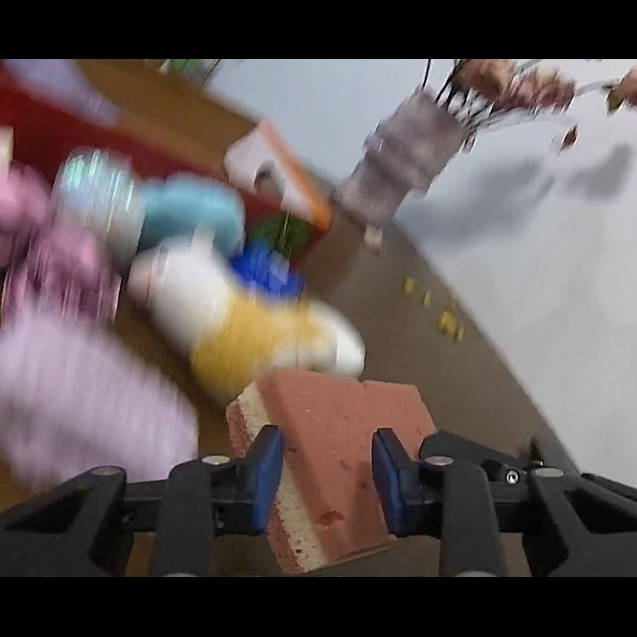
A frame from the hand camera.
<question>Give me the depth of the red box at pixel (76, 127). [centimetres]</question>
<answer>28.6 cm</answer>
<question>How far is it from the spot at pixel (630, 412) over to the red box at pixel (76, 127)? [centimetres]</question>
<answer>76.1 cm</answer>
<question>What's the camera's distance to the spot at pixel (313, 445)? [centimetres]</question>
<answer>15.2 cm</answer>
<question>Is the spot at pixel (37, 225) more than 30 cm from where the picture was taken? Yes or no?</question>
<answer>no</answer>
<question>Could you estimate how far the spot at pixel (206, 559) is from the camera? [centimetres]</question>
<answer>6.7 cm</answer>
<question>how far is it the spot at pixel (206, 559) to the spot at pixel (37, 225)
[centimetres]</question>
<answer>22.2 cm</answer>
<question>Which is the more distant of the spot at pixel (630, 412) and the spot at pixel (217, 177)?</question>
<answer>the spot at pixel (630, 412)</answer>
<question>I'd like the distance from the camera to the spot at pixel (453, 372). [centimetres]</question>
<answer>59.9 cm</answer>
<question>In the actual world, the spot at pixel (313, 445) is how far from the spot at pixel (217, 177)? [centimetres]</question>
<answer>25.9 cm</answer>
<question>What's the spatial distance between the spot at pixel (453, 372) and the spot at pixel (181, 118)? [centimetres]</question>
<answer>43.8 cm</answer>
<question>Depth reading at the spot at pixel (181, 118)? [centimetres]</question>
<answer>52.8 cm</answer>
